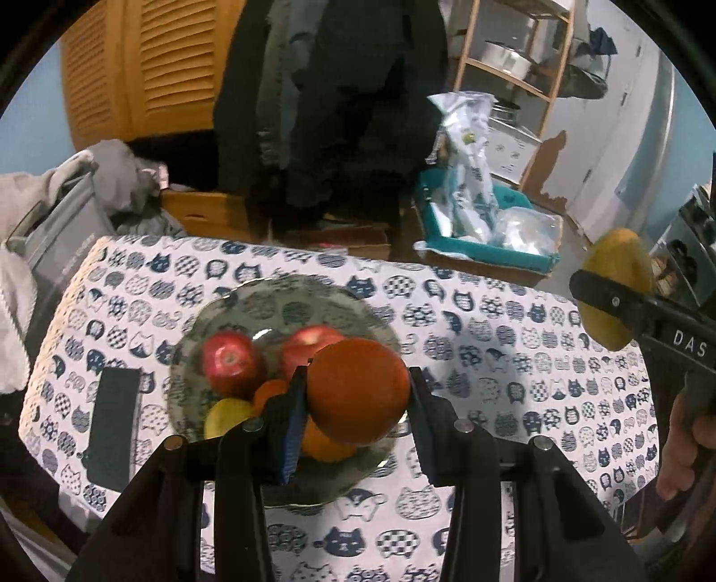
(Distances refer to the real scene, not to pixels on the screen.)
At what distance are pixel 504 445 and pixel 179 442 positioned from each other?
0.322ft

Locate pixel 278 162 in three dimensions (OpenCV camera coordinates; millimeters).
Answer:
(-163, -292, 508)

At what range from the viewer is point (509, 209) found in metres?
0.525

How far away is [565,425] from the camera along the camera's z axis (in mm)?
290

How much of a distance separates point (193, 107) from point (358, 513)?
0.832 meters

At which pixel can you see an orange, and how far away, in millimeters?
(358, 396), 93 millimeters

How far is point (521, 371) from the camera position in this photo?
33.4cm

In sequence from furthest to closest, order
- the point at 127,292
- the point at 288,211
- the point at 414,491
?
1. the point at 288,211
2. the point at 127,292
3. the point at 414,491

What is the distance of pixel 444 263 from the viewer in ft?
1.779

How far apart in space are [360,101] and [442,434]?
517 millimetres

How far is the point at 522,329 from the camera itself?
37.1 centimetres

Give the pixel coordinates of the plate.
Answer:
[287,295]

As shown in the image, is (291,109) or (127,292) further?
(291,109)

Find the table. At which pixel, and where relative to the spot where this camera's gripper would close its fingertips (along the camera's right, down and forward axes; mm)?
(492,340), offset (193, 20, 221)

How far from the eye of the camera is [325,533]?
7.54 inches

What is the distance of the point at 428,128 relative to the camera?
1.537 feet

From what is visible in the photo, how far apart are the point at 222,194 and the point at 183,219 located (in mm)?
197

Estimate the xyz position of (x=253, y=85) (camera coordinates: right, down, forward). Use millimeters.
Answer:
(-196, -416, 378)

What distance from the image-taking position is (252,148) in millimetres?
486

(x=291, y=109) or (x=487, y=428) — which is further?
(x=291, y=109)
